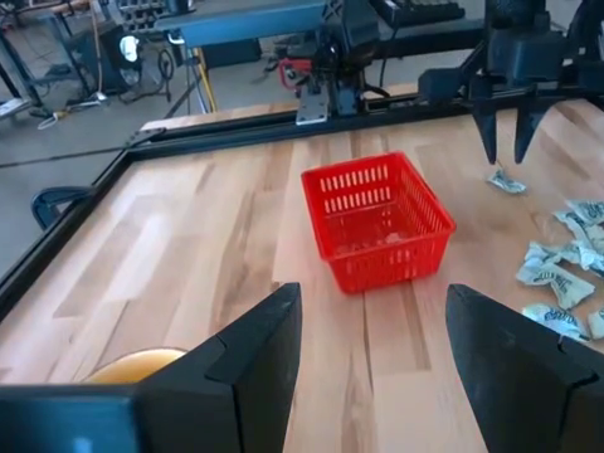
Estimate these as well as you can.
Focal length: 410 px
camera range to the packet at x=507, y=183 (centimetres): 44.0
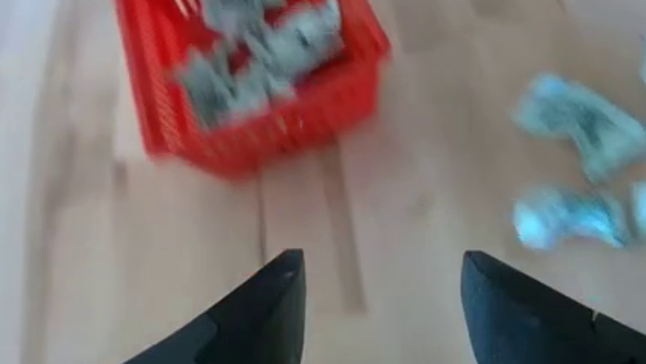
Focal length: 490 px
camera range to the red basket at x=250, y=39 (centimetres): 27.6
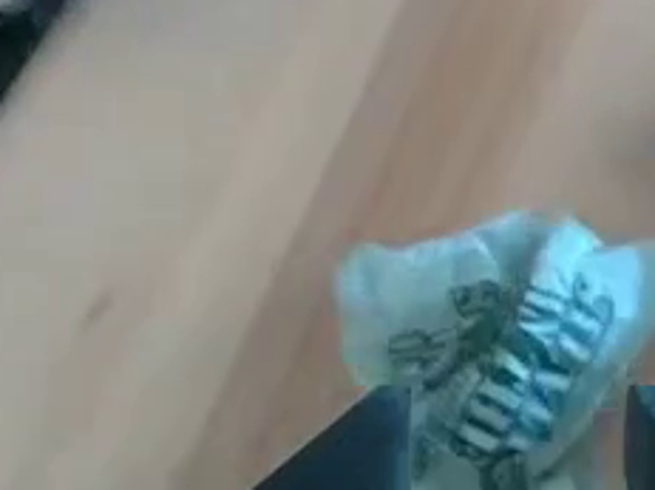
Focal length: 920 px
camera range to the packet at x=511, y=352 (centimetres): 11.0
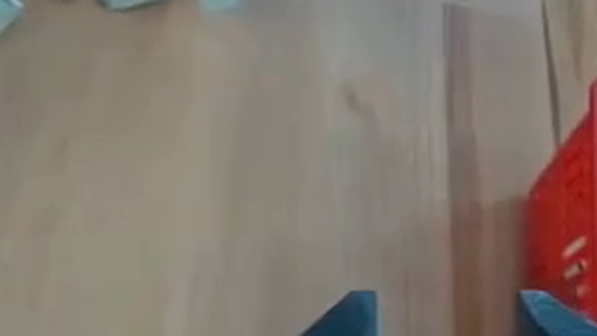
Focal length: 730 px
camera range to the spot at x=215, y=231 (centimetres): 21.6
